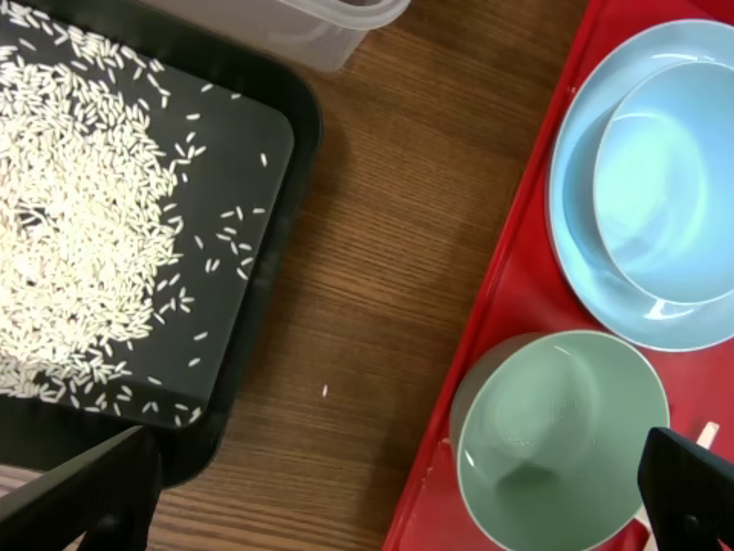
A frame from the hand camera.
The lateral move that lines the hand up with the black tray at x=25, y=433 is 16.2 centimeters left.
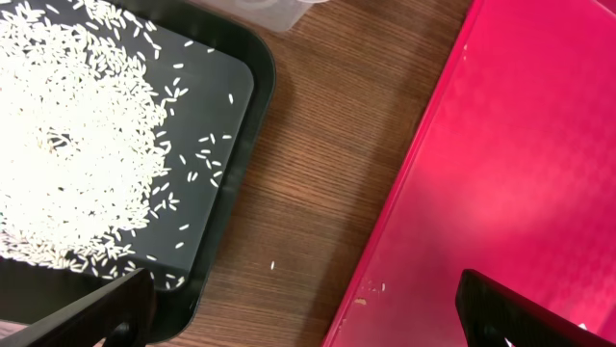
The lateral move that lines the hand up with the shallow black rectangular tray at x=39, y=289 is 16.2 centimeters left.
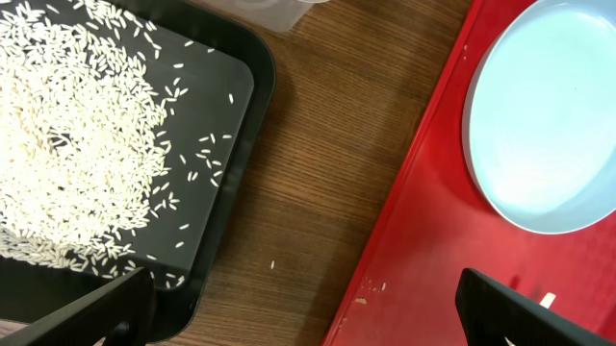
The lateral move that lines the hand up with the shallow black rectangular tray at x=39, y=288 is 16.2 centimeters left.
